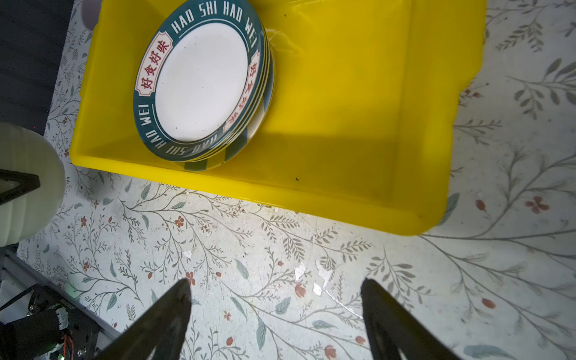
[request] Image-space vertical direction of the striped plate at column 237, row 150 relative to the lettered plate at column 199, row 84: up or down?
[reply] down
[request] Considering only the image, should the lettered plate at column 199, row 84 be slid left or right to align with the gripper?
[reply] right
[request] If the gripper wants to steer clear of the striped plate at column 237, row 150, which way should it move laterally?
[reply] right
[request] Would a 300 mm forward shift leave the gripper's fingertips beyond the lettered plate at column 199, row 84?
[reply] yep
